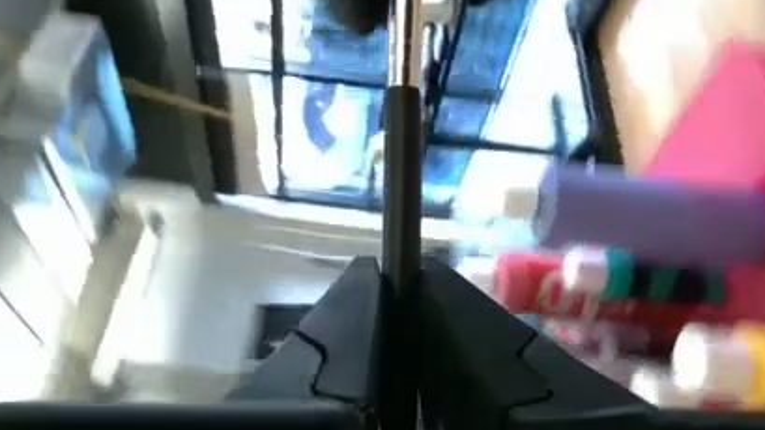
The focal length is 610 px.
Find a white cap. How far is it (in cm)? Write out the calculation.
Position in the image: (584, 262)
Edges: (562, 271), (608, 271)
Apparent size = 608 - 562 = 46 px
Actual size ≈ 3.0 cm
Distance from the camera = focal length × actual size / apparent size = 610 × 3.0 / 46 = 39.8 cm
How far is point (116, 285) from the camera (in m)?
4.47
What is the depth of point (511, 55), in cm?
385.1
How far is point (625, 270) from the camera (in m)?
0.40
